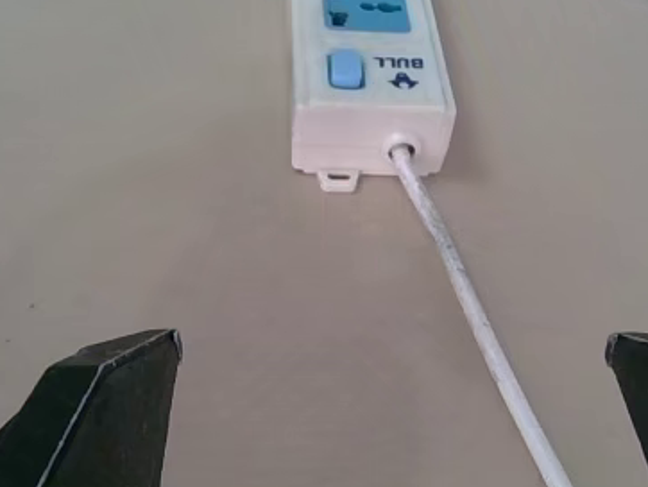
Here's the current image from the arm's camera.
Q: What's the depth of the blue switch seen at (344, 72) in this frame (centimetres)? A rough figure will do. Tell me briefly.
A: 25 centimeters or so.
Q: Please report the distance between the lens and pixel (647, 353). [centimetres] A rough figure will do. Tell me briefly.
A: Looks like 9 centimeters.
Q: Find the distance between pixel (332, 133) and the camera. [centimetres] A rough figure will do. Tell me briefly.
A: Estimated at 25 centimeters.
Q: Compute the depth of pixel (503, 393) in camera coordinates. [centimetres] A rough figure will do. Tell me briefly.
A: Its depth is about 21 centimeters.
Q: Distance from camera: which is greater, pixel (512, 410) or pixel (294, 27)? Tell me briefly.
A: Pixel (294, 27) sits farther back.
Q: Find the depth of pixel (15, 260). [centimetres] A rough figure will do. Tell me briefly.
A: 25 centimeters.
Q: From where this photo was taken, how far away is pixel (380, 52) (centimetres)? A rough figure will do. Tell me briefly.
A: 26 centimeters.
